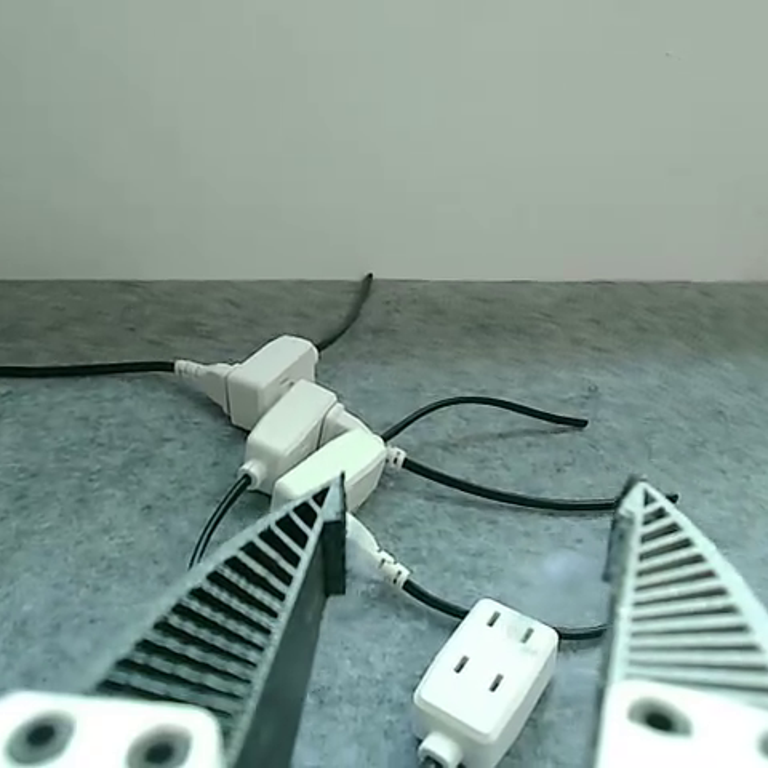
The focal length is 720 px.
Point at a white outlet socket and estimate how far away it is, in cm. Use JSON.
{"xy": [488, 674], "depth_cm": 22.2}
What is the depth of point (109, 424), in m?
0.33
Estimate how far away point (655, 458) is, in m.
0.36
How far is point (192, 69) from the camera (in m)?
0.39
